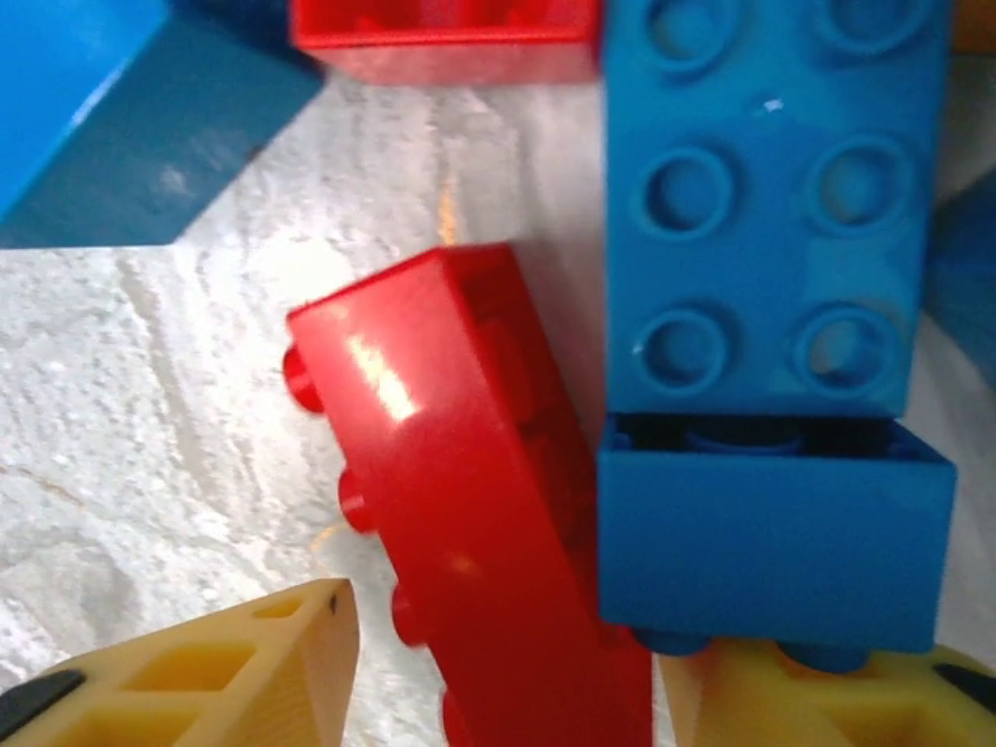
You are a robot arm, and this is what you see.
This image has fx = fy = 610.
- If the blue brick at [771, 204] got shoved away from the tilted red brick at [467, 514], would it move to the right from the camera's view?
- yes
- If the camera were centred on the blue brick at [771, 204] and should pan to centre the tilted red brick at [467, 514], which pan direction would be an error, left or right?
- right
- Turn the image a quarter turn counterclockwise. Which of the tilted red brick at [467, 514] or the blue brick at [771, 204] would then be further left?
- the blue brick
